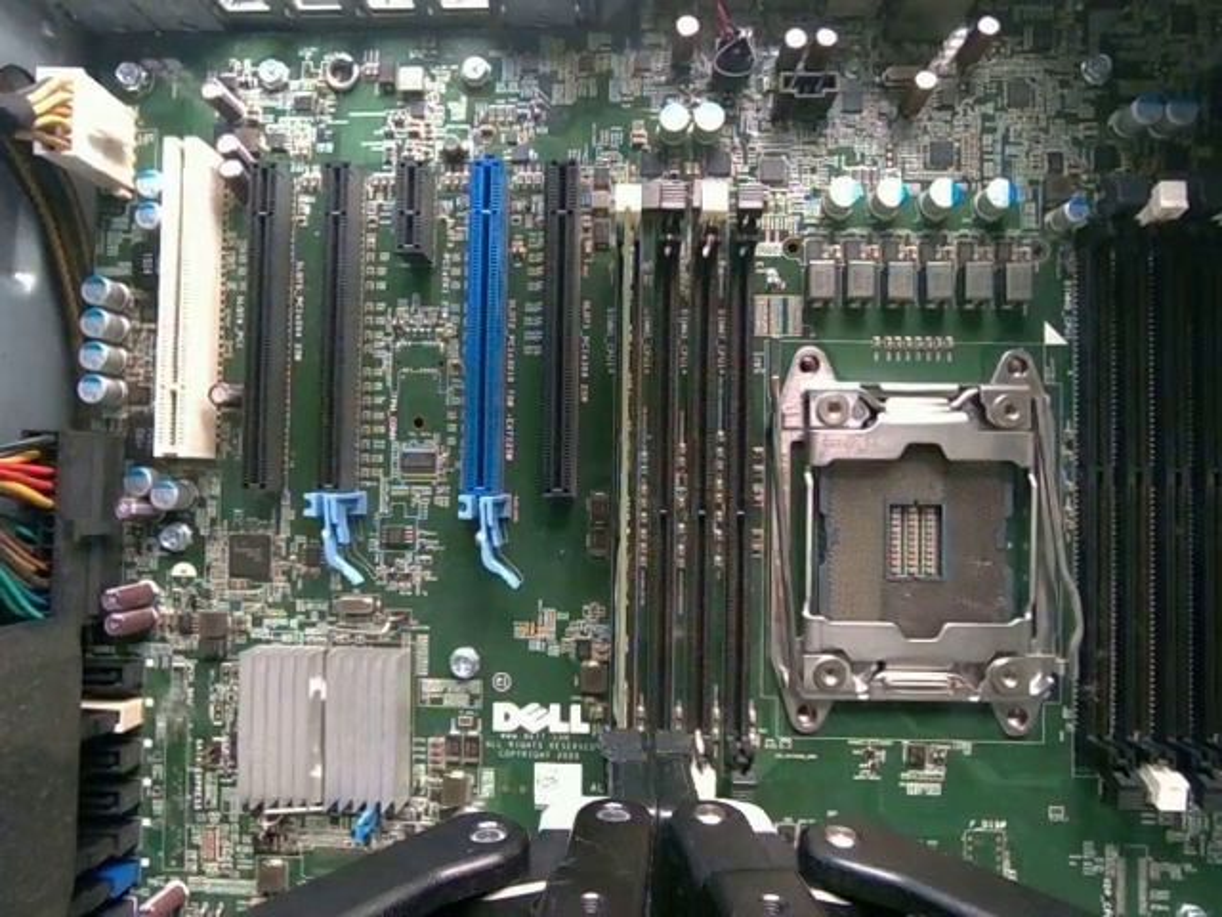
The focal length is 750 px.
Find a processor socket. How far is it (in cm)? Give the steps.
Pixel: (915, 537)
Edge pixels: (914, 700), (920, 387)
Span in pixels = √((920 − 914)² + (700 − 387)²) = 313 px
Physical span ≈ 8.3 cm
Depth = focal length × physical span / span in pixels = 750 × 8.3 / 313 = 19.9 cm
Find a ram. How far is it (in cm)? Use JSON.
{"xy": [631, 480], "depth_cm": 20.5}
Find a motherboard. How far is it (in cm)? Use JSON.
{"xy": [430, 409], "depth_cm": 21.0}
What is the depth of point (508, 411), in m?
0.209
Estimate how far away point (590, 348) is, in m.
0.208
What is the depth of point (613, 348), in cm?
20.8
